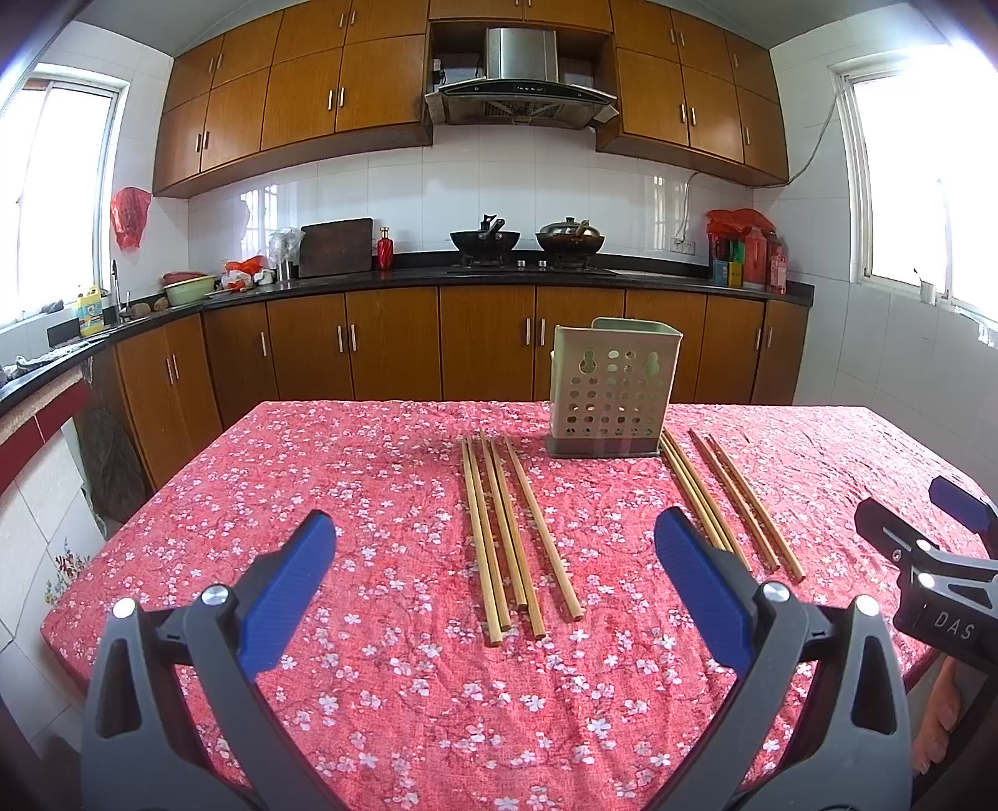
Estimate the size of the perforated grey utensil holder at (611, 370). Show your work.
Real span ≈ 15.6 cm
Edges: (610, 457), (618, 318)
Span in the image = √((618 − 610)² + (457 − 318)²) = 139 px
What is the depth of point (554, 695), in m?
0.164
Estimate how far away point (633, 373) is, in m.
0.375
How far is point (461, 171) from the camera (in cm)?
173.3
